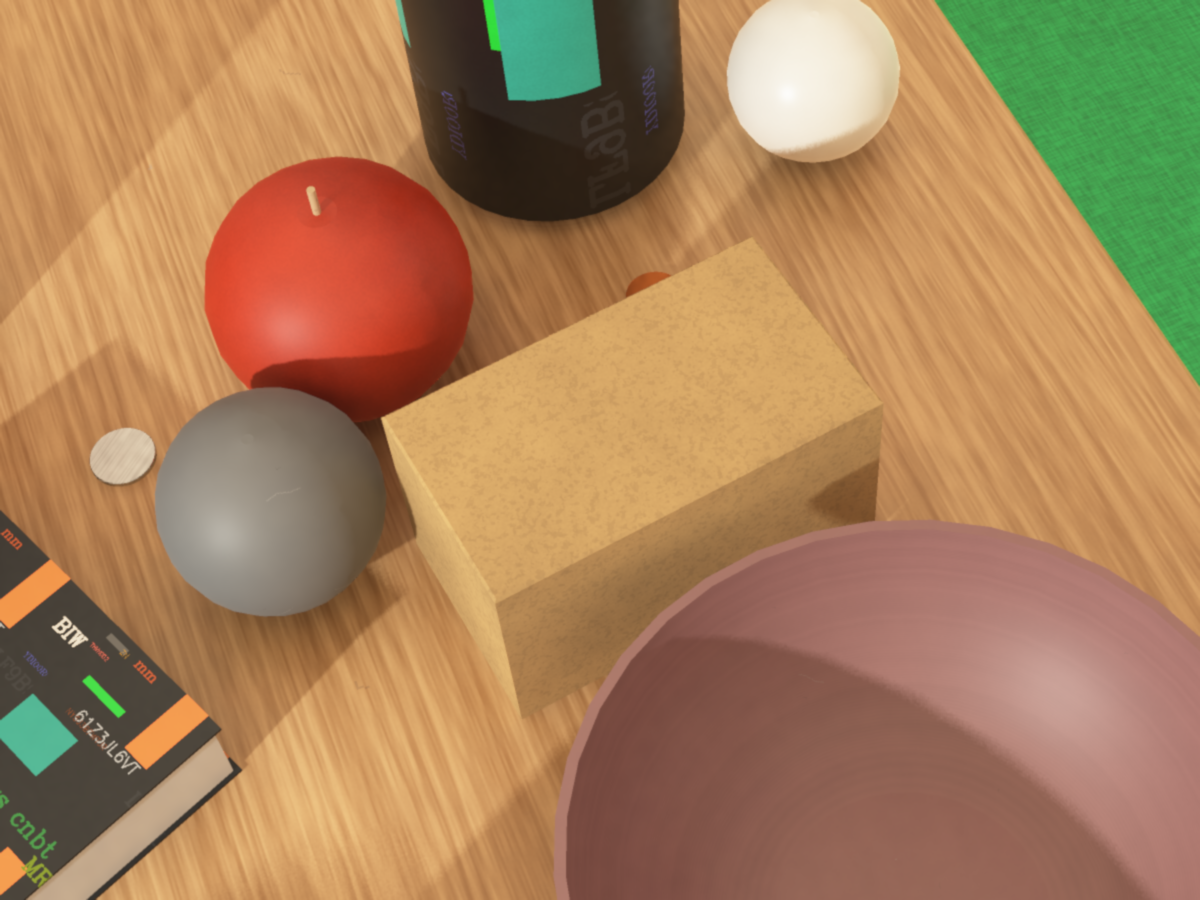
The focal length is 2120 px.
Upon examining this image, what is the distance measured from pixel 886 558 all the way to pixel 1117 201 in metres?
1.238

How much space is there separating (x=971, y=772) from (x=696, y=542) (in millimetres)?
99

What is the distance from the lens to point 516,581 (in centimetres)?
55.5

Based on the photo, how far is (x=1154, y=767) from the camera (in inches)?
22.16

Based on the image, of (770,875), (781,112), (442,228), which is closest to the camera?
(770,875)

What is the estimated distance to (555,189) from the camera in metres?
0.690

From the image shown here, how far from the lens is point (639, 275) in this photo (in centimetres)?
69.7

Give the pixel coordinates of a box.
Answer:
(632,465)

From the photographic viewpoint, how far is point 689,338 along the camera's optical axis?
1.949 feet

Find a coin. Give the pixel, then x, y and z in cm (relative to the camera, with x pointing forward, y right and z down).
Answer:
[123,457], at (66.9, -15.0, 0.2)

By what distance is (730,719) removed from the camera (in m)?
0.583

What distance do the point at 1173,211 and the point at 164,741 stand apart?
4.323ft

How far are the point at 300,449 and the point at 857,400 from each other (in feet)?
0.508

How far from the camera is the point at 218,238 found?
2.089 feet

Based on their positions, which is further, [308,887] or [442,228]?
[442,228]

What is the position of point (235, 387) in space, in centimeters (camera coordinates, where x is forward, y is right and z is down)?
(68.3, -11.7, -2.0)

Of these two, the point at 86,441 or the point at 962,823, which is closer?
the point at 962,823

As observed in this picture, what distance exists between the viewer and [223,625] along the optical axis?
636 millimetres

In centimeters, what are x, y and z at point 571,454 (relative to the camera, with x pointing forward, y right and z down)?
(57.6, -0.8, 0.1)
